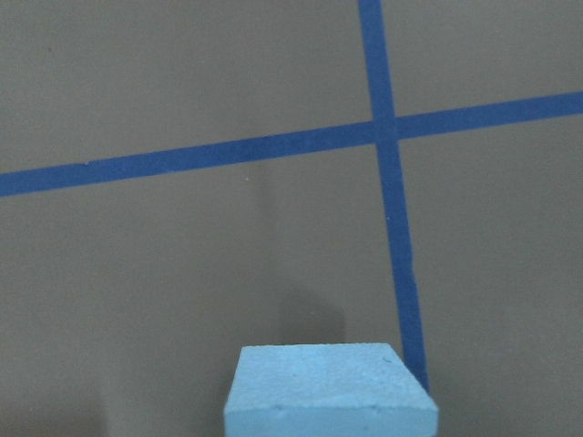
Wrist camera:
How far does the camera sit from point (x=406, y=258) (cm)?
19.3 centimetres
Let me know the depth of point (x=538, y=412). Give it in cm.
19.8 centimetres
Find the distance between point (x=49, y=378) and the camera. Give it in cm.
19.1 centimetres
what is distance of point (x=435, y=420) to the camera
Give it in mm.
113 millimetres
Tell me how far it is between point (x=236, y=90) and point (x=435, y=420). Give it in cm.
14.8 centimetres
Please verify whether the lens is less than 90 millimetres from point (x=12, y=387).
no
